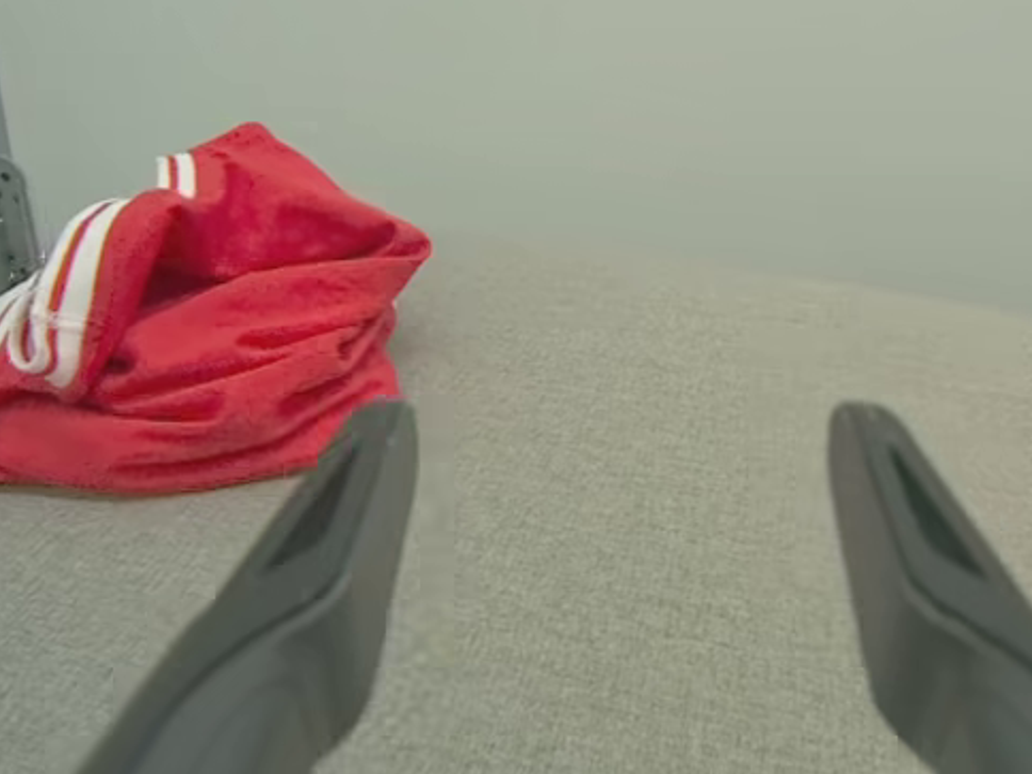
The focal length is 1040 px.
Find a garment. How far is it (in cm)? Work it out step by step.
Location: (165, 340)
Edges: (54, 248), (245, 482)
Size in the image = sqrt((245 - 54)^2 + (482 - 248)^2) = 302 px
Physical size ≈ 9.7 cm
Depth = focal length * physical size / size in the image = 1040 * 9.7 / 302 = 33.4 cm
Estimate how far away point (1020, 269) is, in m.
0.815
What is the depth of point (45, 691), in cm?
26.7
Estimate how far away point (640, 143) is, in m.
0.835
